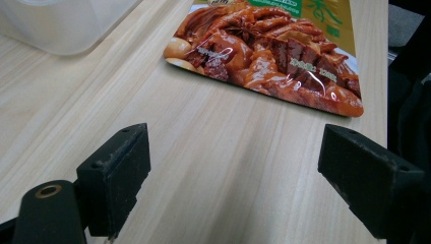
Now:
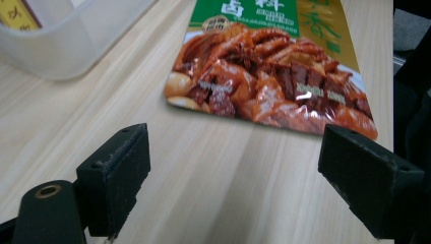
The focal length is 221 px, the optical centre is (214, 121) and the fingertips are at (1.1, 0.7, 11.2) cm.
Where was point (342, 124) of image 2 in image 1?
[330, 99]
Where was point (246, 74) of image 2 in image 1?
[243, 45]
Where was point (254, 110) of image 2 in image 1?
[247, 77]
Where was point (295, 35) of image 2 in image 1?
[296, 15]
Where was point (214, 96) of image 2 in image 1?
[211, 61]
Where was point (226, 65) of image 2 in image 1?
[225, 35]
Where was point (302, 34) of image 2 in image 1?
[303, 15]
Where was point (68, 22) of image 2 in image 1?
out of view
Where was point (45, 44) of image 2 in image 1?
[50, 15]
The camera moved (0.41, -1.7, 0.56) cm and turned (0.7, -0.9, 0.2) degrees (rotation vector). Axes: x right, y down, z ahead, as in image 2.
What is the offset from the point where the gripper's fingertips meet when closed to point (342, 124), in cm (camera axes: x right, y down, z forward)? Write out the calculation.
In image 1: (330, 99)
Lens distortion: small
Without the rotation = (330, 99) rotated by (-0.7, 0.9, -0.2) degrees = (334, 101)
Disparity in y = 101 - 124 = -23 px
Pixels from centre = 101 - 121 = -20 px
Depth = (focal length × move down - pixels from centre × move ahead) / disparity = (221 × (-1.7) - (-20) × 0.56) / (-23) = (-375.7 - (-11.2)) / (-23) = -364.5 / (-23) = 15.8 cm
Right of the camera = (x - centre x) × depth / focal length = (342 - 214) × 15.8 / 221 = 9.2 cm
Down from the camera = (y - centre y) × depth / focal length = (124 - 121) × 15.8 / 221 = 0.2 cm
Offset = (right, down, depth) - fingertips = (9.2, 0.2, 15.8) - (1.1, 0.7, 11.2) = (8.1, -0.5, 4.6) cm
Between the fingers? no
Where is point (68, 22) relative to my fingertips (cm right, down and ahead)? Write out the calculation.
In image 1: out of view, so can't triangulate
Estimated depth ≈ 13.0 cm
Right of the camera = (x - centre x) × depth / focal length = (68 - 214) × 13.0 / 221 = -8.6 cm
Down from the camera = (y - centre y) × depth / focal length = (22 - 121) × 13.0 / 221 = -5.8 cm
Offset = (right, down, depth) - fingertips = (-8.6, -5.8, 13.0) - (1.1, 0.7, 11.2) = (-9.7, -6.5, 1.8) cm
Between the fingers? no
